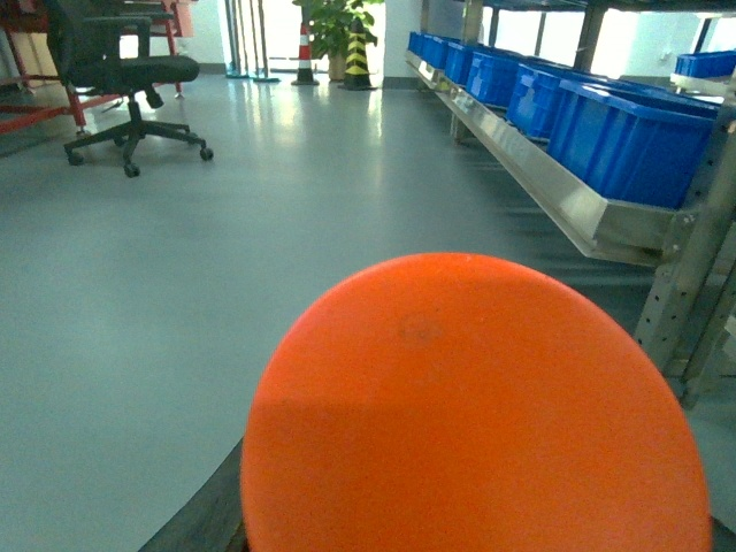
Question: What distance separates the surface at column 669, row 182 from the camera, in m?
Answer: 0.805 meters

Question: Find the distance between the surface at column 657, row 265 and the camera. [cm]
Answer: 85.1 centimeters

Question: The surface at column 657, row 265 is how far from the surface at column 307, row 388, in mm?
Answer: 943 millimeters

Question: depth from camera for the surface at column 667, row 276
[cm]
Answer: 81.6 centimeters

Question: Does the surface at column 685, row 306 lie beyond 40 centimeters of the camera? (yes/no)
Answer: Yes

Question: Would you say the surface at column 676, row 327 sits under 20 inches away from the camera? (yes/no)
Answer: No

